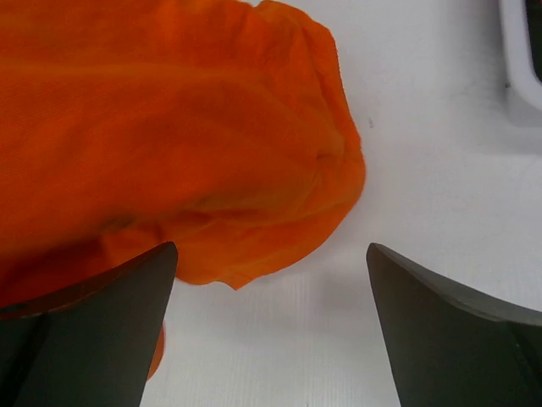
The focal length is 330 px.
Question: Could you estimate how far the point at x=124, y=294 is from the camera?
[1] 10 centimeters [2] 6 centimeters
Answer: [1]

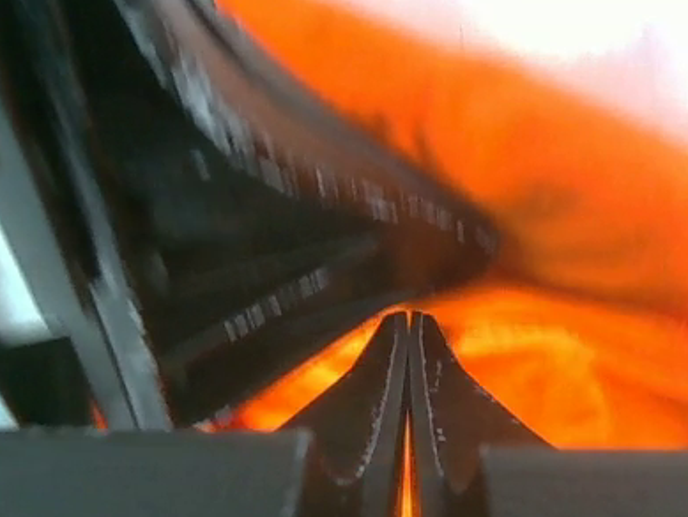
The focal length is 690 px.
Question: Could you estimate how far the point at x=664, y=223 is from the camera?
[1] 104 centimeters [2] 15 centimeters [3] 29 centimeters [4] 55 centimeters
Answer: [2]

